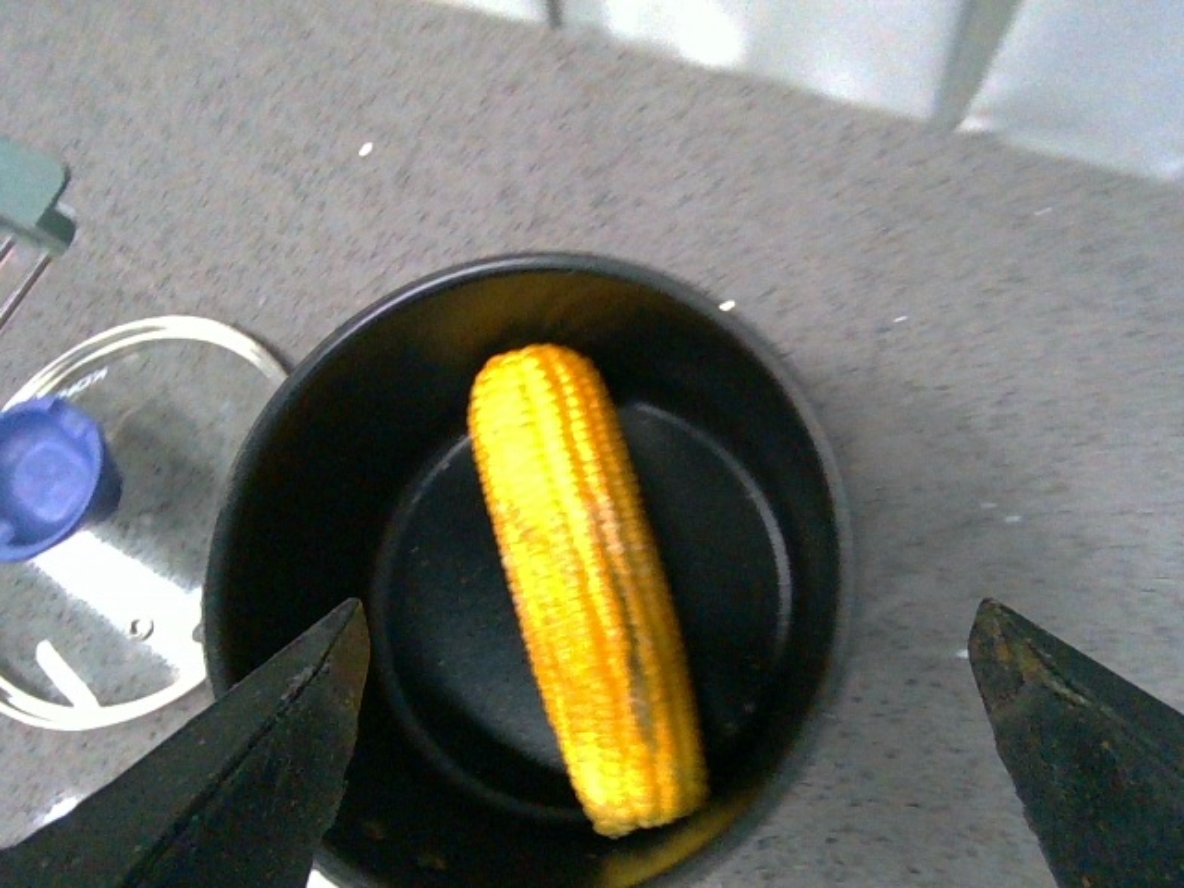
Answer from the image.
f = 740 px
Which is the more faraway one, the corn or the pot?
pot
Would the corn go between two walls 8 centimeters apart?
yes
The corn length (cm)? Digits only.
14.7
